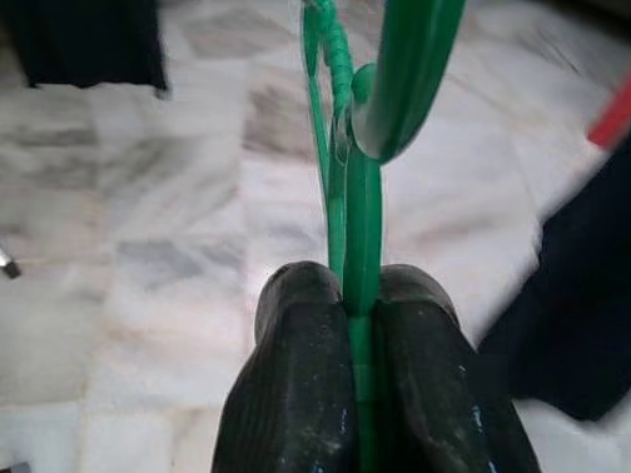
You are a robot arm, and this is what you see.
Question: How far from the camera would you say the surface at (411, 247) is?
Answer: Somewhere near 98.2cm.

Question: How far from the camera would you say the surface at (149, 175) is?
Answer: Somewhere near 112.6cm.

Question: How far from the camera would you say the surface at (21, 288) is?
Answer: Somewhere near 95.7cm.

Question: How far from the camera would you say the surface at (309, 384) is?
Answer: Somewhere near 6.1cm.

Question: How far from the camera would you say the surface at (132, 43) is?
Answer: Somewhere near 102.2cm.

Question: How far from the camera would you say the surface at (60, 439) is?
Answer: Somewhere near 79.9cm.

